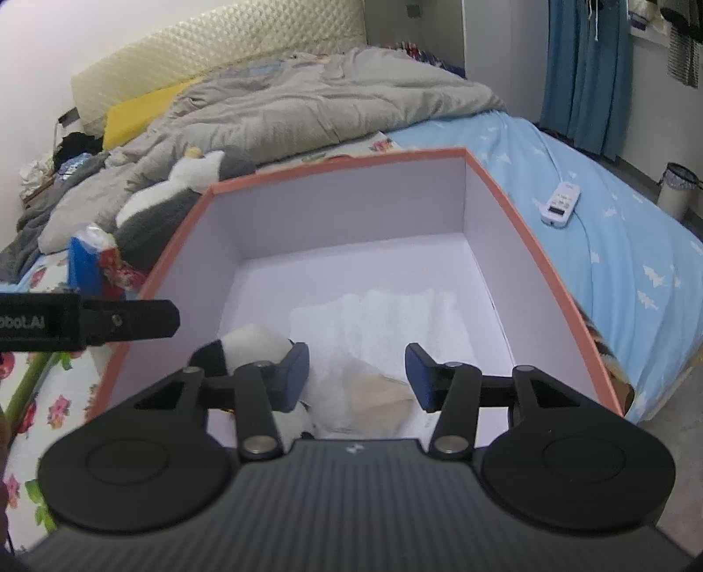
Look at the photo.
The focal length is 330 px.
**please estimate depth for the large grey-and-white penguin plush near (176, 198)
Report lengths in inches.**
16.6 inches

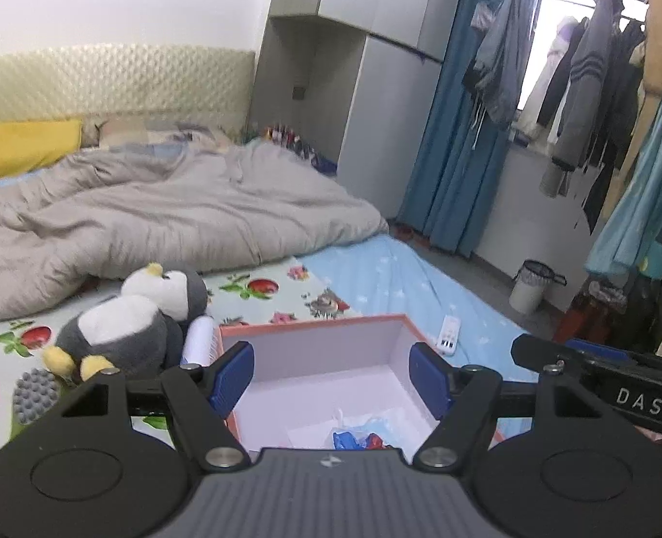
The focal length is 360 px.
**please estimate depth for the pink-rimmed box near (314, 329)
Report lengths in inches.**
21.3 inches

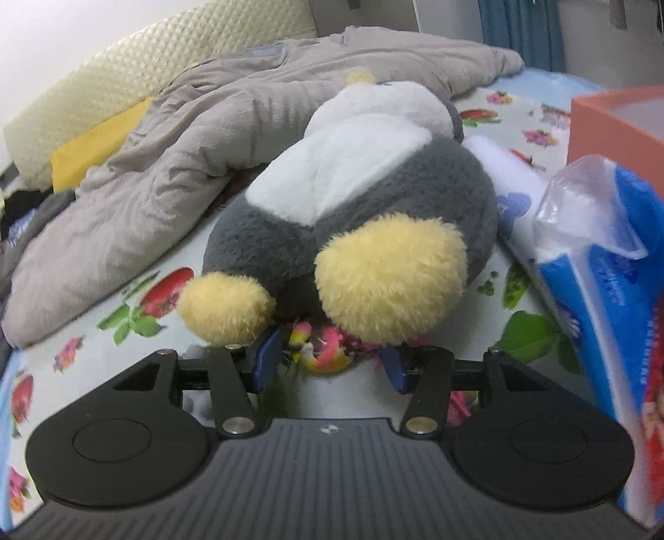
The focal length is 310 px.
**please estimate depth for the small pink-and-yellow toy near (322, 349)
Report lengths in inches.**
5.8 inches

